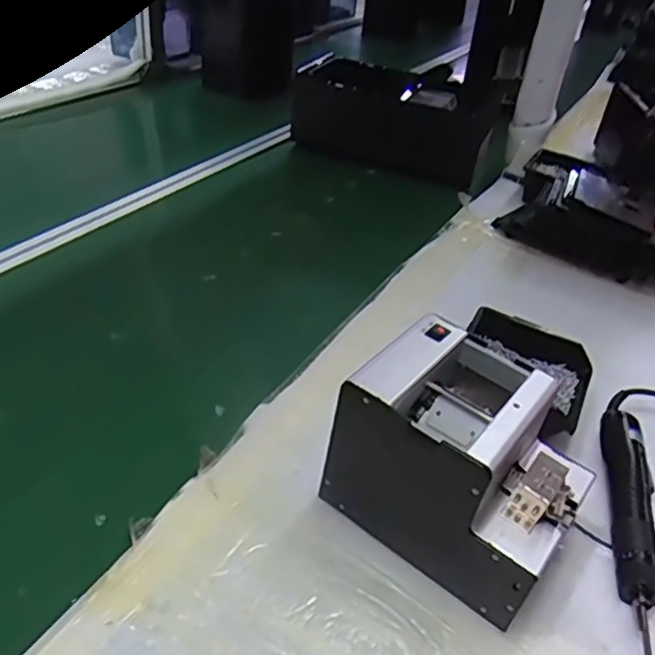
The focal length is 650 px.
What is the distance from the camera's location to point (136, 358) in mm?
747

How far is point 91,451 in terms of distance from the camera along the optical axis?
72.9 cm

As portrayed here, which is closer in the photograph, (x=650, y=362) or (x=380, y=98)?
(x=650, y=362)

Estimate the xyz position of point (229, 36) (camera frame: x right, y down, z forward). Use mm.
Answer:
(-227, -672, 1493)

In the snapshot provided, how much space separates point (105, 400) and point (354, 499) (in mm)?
351

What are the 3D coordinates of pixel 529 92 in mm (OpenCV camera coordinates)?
(351, -409, 1124)

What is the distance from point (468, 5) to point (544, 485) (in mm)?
2515

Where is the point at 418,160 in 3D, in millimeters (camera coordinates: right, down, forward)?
(167, -307, 1186)

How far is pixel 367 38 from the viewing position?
86.48 inches

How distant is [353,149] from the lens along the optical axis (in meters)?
1.200

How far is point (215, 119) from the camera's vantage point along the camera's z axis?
1.631 metres

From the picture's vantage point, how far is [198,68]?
1.604 m

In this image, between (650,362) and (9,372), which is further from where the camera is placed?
(650,362)

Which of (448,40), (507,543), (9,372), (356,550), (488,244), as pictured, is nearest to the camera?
(507,543)

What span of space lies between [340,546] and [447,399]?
148 mm

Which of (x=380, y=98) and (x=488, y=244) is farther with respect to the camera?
(x=380, y=98)

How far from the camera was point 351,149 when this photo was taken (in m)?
1.203

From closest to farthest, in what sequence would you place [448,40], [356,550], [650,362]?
[356,550] → [650,362] → [448,40]

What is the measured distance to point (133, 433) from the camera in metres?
0.740

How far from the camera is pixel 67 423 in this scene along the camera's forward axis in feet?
2.385

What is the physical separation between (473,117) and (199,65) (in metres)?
0.752

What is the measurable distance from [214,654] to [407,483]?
179mm

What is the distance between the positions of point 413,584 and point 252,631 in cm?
13.2
